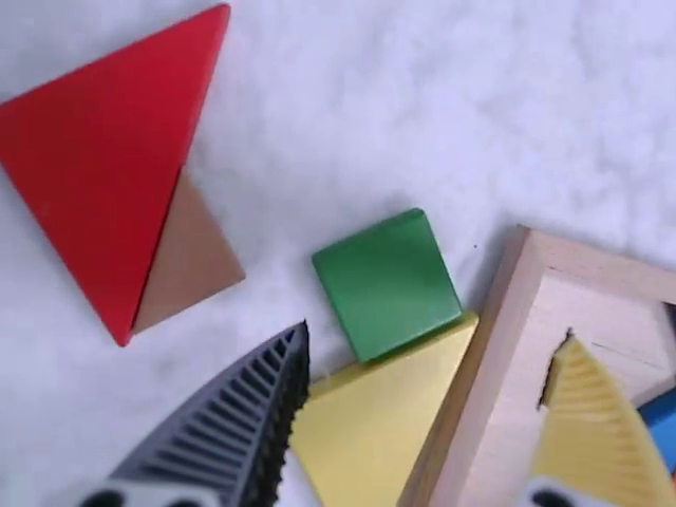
- the depth at the surface at (429,313)? Tell me briefly.
- It's about 141 mm away.
- Can you tell how far the tan triangle @ (191,259) is from the camera? Tell me briefly.
- About 128 mm.
- What is the depth value of the red triangle @ (107,158)? Tell me briefly.
- The red triangle @ (107,158) sits about 119 mm away.
- what depth is the green square @ (388,283) at
Tell me briefly.
- Roughly 137 mm from the viewpoint.
- At what distance from the camera does the surface at (169,278) appear? Tell me briefly.
- 128 mm.
- What distance is the surface at (251,333) from the camera at? Tell me briefly.
- The depth is 143 mm.
- Give me the depth of the surface at (53,36). Tell me briefly.
- That's 122 mm.
